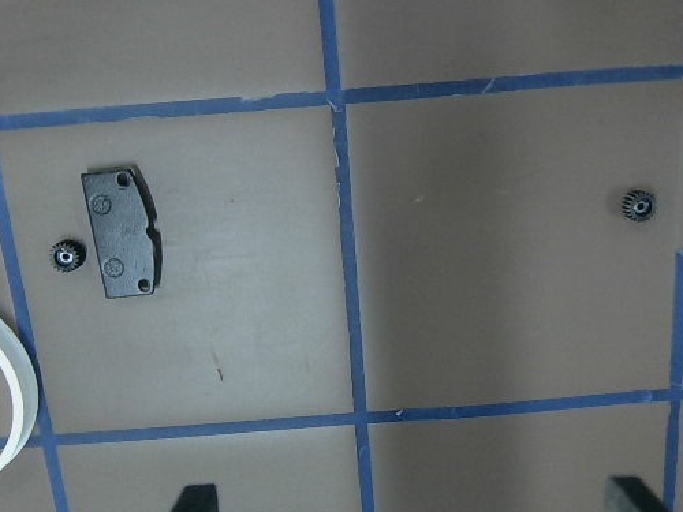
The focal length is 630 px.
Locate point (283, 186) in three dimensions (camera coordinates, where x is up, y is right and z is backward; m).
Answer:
(0.048, -0.040, -0.442)

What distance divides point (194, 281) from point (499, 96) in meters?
0.249

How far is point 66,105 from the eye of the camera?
0.431 m

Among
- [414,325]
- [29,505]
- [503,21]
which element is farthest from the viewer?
[29,505]

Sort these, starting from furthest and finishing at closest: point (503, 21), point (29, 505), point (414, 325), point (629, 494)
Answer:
point (29, 505)
point (414, 325)
point (503, 21)
point (629, 494)

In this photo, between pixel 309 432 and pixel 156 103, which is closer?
pixel 156 103

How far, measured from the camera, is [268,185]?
442 millimetres

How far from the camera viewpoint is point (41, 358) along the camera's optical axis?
473 millimetres

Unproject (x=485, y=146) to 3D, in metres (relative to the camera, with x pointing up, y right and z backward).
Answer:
(0.075, 0.099, -0.434)

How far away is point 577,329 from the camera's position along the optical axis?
46.4 cm

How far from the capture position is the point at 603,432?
1.582 feet

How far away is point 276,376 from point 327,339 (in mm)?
48

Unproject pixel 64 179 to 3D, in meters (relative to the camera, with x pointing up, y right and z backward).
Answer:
(0.053, -0.191, -0.443)

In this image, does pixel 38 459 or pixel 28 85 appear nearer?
pixel 28 85

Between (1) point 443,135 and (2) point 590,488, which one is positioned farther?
(2) point 590,488

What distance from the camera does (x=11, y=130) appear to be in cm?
43.5

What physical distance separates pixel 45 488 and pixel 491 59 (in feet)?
1.516

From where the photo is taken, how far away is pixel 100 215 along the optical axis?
1.436ft

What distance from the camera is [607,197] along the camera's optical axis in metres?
0.441

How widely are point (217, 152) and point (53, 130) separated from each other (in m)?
0.111

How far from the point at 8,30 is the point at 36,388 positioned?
0.252 m

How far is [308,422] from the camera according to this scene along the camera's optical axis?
483 mm

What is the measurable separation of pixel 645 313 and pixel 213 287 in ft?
1.038
